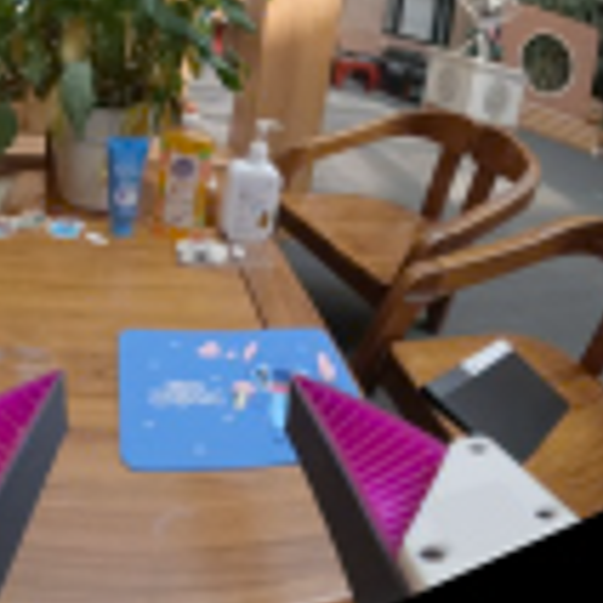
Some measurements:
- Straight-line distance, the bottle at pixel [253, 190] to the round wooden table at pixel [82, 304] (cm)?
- 33.1 centimeters
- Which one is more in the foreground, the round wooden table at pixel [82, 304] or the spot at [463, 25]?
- the round wooden table at pixel [82, 304]
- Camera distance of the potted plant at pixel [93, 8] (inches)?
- 37.0 inches
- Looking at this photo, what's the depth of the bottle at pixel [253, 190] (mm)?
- 772 millimeters
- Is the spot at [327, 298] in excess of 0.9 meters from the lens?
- yes
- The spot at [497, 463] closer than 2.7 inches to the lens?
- no
